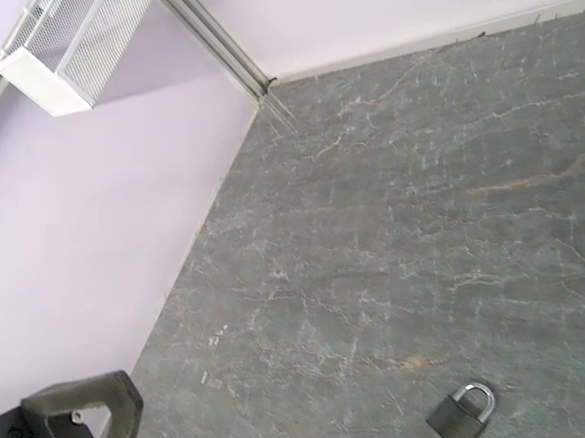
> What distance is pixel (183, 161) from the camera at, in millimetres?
around 781 mm
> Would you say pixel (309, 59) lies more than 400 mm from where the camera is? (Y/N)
Y
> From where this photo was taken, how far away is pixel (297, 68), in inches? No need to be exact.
around 32 in
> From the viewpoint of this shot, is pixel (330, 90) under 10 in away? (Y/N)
N
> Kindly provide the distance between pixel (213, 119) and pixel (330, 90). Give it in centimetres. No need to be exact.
around 22 cm
